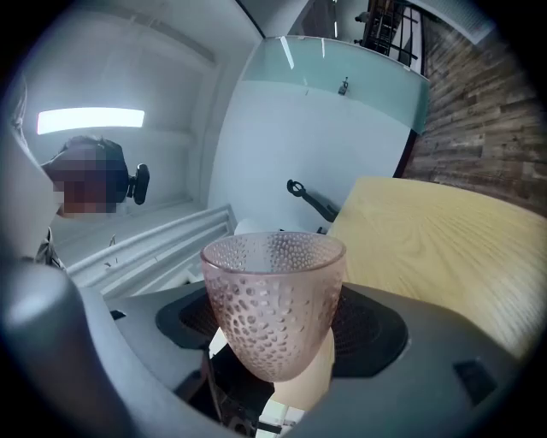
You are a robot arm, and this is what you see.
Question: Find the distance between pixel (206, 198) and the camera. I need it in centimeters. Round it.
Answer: 211

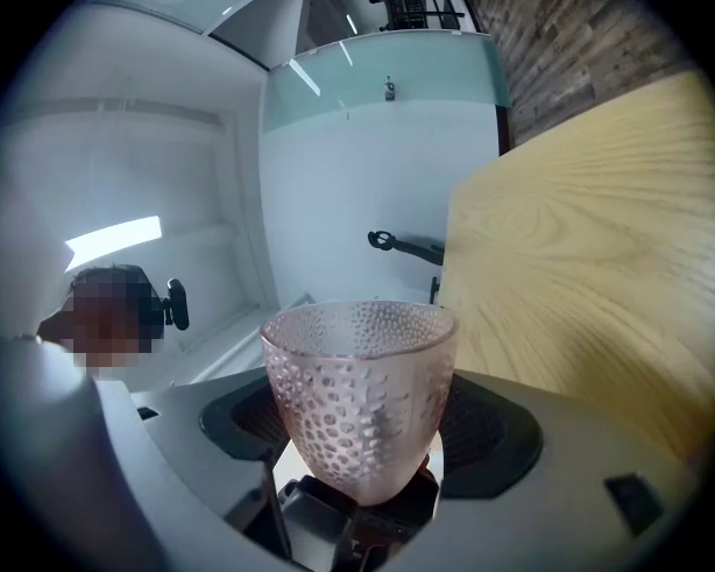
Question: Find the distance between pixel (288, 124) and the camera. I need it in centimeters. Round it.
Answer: 129

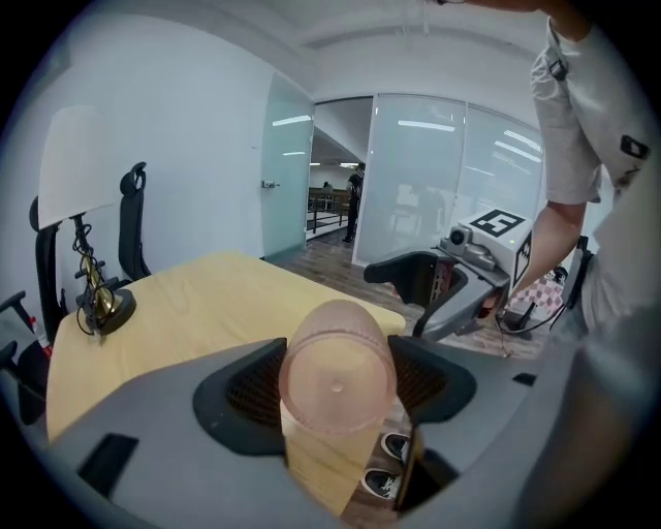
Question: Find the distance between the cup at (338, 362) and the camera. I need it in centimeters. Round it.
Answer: 8

